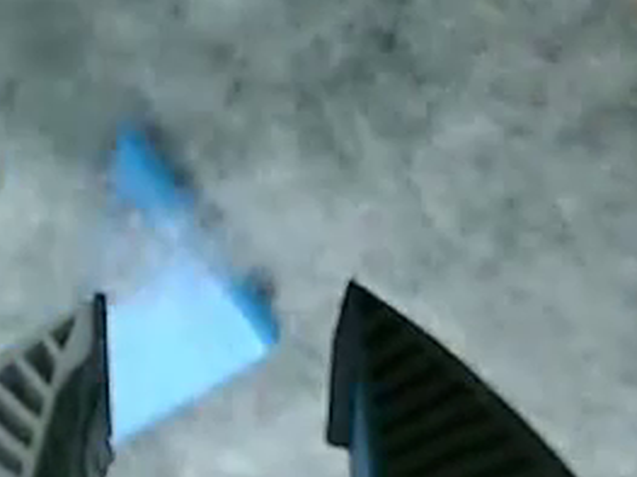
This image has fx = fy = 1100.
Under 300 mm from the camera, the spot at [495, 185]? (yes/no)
yes

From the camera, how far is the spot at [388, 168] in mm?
133 mm

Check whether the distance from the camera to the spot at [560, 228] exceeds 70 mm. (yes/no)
yes

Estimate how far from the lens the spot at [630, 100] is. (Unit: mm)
133 mm

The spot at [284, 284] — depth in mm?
139 mm

